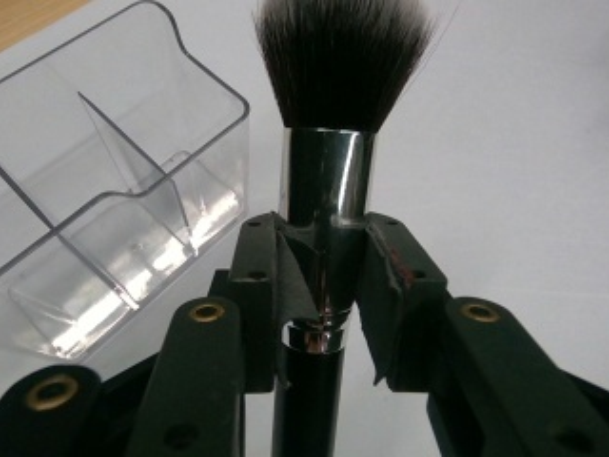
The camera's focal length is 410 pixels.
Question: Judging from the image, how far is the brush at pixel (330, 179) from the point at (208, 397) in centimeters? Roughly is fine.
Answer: 5 cm.

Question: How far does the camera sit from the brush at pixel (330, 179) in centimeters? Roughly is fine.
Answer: 9 cm.

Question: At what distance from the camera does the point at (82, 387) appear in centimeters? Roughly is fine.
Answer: 6 cm.

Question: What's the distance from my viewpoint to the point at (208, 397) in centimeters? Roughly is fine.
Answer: 5 cm.

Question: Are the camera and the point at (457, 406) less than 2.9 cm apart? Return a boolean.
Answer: False

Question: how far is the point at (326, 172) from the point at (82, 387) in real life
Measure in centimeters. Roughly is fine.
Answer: 6 cm.

